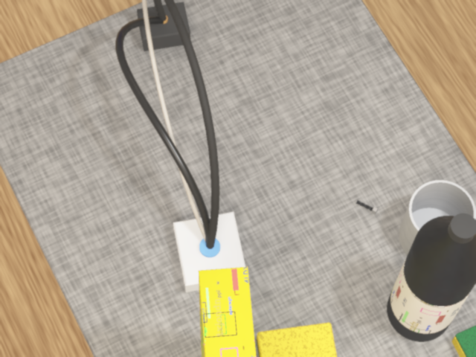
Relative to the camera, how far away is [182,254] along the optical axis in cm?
158.3

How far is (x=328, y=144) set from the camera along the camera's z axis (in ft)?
5.540

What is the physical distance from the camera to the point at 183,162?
152.2 cm

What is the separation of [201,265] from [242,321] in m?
0.317

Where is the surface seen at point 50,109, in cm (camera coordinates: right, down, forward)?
(-26.9, -9.9, 170.3)

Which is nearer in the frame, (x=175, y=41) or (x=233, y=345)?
(x=233, y=345)

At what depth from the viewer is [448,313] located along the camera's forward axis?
1466 mm

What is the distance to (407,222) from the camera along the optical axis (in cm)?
156.7

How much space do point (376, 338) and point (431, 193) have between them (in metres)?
0.210

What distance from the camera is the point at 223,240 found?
5.225ft

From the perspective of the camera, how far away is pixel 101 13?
2.728 m

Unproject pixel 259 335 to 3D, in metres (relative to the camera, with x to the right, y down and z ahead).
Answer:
(0.028, 0.205, 1.541)

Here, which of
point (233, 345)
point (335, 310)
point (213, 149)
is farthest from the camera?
point (335, 310)

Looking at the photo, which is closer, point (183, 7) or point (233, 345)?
point (233, 345)

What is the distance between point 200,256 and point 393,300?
0.863ft

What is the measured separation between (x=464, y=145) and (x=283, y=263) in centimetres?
110.3

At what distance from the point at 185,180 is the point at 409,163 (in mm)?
346

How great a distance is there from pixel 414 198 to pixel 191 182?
301mm

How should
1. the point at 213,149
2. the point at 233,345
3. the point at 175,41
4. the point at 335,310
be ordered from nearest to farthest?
the point at 233,345
the point at 213,149
the point at 335,310
the point at 175,41

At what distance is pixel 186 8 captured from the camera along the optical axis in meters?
1.775

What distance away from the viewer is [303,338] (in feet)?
5.057

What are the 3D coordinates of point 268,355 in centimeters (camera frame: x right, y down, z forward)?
(3.9, 22.9, 153.1)

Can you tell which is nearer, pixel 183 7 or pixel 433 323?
pixel 433 323
